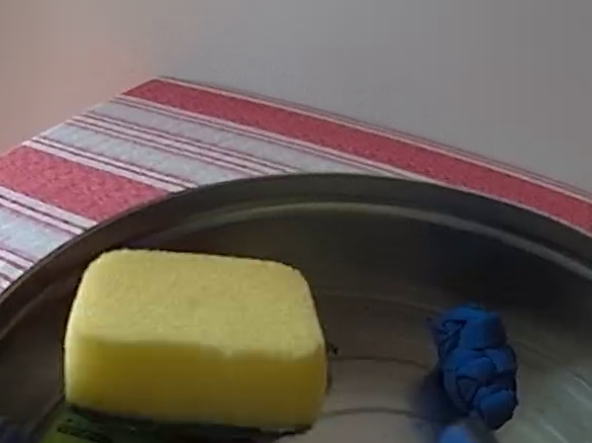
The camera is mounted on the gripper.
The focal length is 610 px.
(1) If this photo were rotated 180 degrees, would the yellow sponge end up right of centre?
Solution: Yes
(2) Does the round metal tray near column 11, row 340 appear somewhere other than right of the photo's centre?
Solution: Yes
